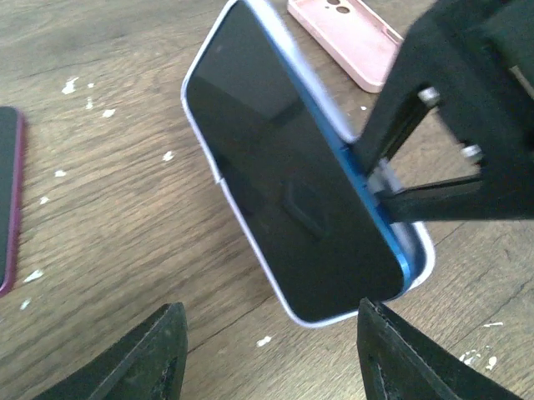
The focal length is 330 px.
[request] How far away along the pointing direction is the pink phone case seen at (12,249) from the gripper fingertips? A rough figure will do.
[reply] ~0.10 m
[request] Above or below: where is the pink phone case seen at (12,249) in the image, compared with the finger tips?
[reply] above
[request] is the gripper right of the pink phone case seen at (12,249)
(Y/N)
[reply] Y
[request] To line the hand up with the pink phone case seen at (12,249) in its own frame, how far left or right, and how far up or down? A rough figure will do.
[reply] 0.16 m to the left / 0.04 m down
